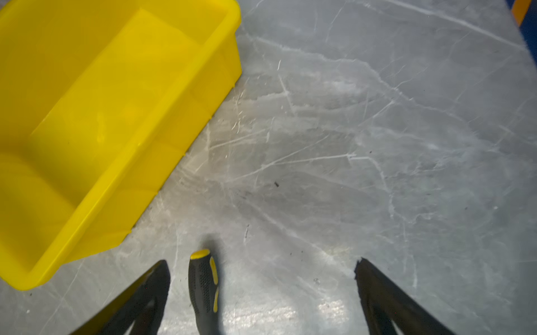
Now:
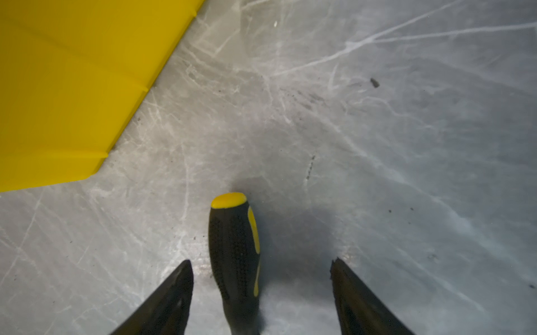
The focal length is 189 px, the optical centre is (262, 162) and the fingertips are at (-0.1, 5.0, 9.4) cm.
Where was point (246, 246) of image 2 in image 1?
[208, 279]
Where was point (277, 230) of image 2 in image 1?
[229, 270]
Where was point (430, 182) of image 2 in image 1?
[309, 236]
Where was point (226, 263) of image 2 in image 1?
[197, 292]
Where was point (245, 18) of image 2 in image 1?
[211, 153]
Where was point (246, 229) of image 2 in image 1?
[208, 269]
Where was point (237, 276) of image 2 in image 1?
[203, 297]
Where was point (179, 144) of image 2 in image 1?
[173, 222]
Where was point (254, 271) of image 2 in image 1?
[214, 295]
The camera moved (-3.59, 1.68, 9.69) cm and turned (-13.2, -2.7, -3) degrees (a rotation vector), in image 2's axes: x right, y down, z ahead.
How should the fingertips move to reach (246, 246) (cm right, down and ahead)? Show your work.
Match in image 1: (208, 279)
Lens distortion: small
Without the rotation = (208, 279) rotated by (13.2, 2.7, 3) degrees = (218, 222)
Disparity in x = 218 - 246 = -28 px
Pixels from centre = 218 - 262 = -44 px
Depth = (focal length * move right - pixels from centre * move ahead) / disparity = (189 * (-3.59) - (-44) * 9.69) / (-28) = (-678.51 - (-426.36)) / (-28) = -252.15 / (-28) = 9.0 cm
Right of the camera: about -0.8 cm
Down from the camera: about 3.8 cm
Offset = (right, down, depth) - fingertips = (-0.8, 3.8, 9.0) - (-0.1, 5.0, 9.4) = (-0.7, -1.2, -0.4) cm
Between the fingers? maybe
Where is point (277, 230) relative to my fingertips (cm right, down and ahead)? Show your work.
Match in image 1: (229, 270)
Lens distortion: small
Without the rotation = (229, 270) rotated by (13.2, 2.7, 3) degrees = (237, 216)
Disparity in x = 237 - 277 = -40 px
Pixels from centre = 237 - 262 = -25 px
Depth = (focal length * move right - pixels from centre * move ahead) / disparity = (189 * (-3.59) - (-25) * 9.69) / (-40) = (-678.51 - (-242.25)) / (-40) = -436.26 / (-40) = 10.9 cm
Right of the camera: about 0.8 cm
Down from the camera: about 3.7 cm
Offset = (right, down, depth) - fingertips = (0.8, 3.7, 10.9) - (-0.1, 5.0, 9.4) = (0.9, -1.3, 1.5) cm
Between the fingers? no
